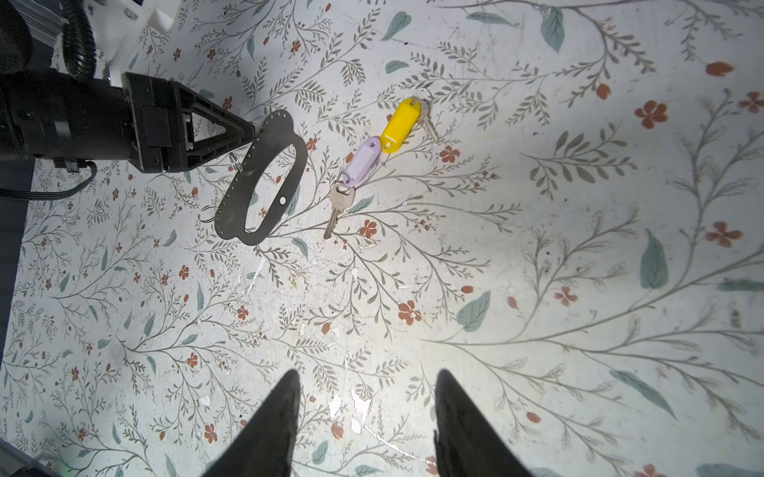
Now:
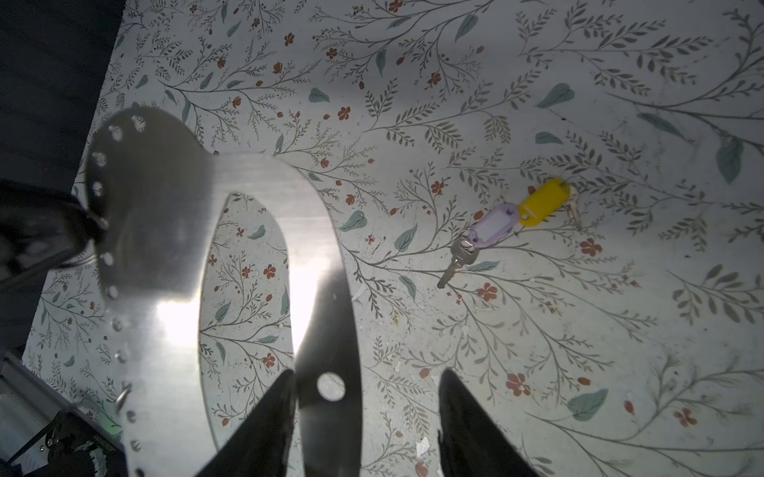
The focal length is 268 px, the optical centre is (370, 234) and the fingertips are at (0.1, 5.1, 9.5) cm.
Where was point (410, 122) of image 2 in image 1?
[281, 92]
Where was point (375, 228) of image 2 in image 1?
[266, 200]
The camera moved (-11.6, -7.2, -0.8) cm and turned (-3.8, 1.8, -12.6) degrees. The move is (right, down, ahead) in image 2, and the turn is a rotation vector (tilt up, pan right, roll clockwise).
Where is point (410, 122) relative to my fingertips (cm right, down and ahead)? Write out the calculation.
Match in image 1: (281, 92)
Lens distortion: small
Corrected for the turn = (281, 92) rotated by (3.8, -1.8, 12.6) degrees = (305, 49)
Parallax in x = 305 - 410 = -105 px
Pixels from centre = 305 - 370 = -65 px
Depth = (focal length * move right - pixels from centre * move ahead) / parallax = (268 * (-11.6) - (-65) * (-0.8)) / (-105) = (-3108.8 - 52) / (-105) = -3160.8 / (-105) = 30.1 cm
Right of the camera: about 4.5 cm
Down from the camera: about -11.8 cm
From the fingertips = (right, down, depth) - fingertips = (4.5, -11.8, 30.1) - (0.1, 5.1, 9.5) = (4.4, -16.9, 20.6) cm
Between the fingers? no
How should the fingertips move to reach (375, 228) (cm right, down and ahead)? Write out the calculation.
Match in image 1: (266, 200)
Lens distortion: small
Corrected for the turn = (266, 200) rotated by (3.8, -1.8, 12.6) degrees = (267, 158)
Parallax in x = 267 - 375 = -108 px
Pixels from centre = 267 - 370 = -103 px
Depth = (focal length * move right - pixels from centre * move ahead) / parallax = (268 * (-11.6) - (-103) * (-0.8)) / (-108) = (-3108.8 - 82.4) / (-108) = -3191.2 / (-108) = 29.5 cm
Right of the camera = (x - centre x) * depth / focal length = (375 - 370) * 29.5 / 268 = 0.6 cm
Down from the camera = (y - centre y) * depth / focal length = (228 - 234) * 29.5 / 268 = -0.7 cm
From the fingertips = (right, down, depth) - fingertips = (0.6, -0.7, 29.5) - (0.1, 5.1, 9.5) = (0.5, -5.8, 20.0) cm
Between the fingers? no
